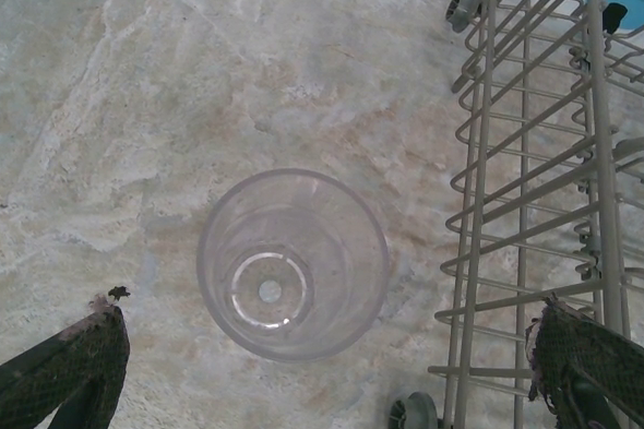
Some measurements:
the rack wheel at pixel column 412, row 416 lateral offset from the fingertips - right 4 cm
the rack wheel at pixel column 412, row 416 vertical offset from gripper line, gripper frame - down 14 cm
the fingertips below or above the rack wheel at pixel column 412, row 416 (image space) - above
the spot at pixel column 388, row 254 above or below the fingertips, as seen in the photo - above
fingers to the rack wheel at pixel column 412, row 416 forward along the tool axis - 7 cm
